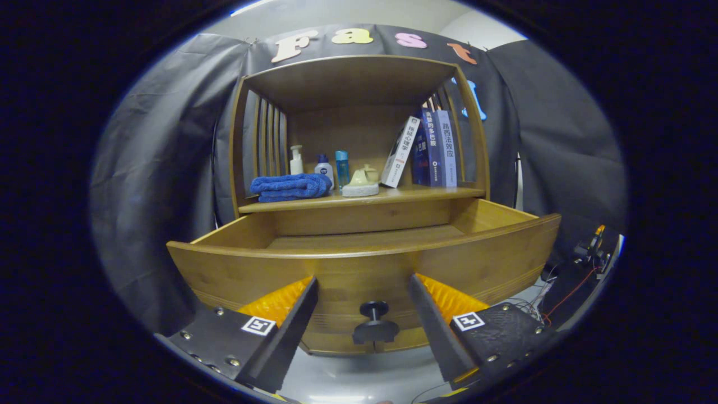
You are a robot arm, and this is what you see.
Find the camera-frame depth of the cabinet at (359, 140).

632 mm

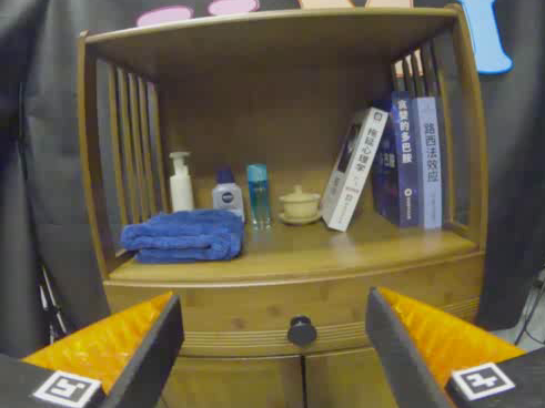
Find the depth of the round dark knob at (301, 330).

425 mm

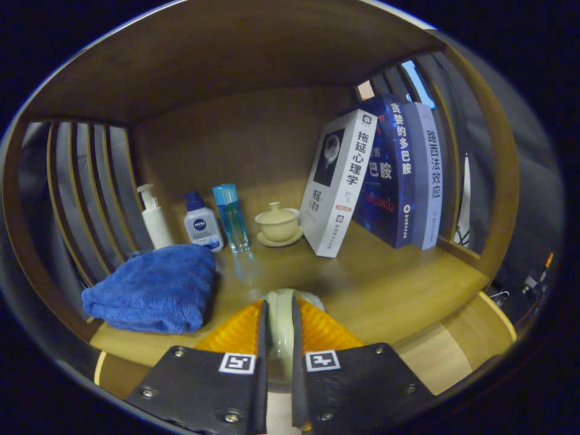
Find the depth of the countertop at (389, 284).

199 mm

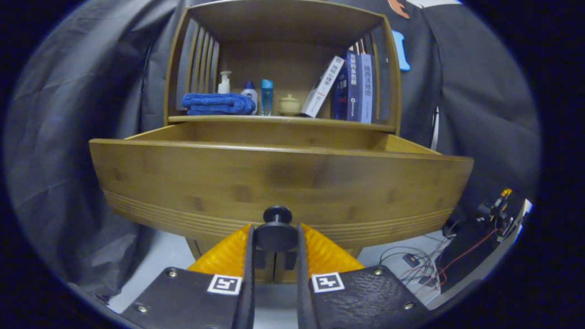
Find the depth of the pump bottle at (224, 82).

551 mm

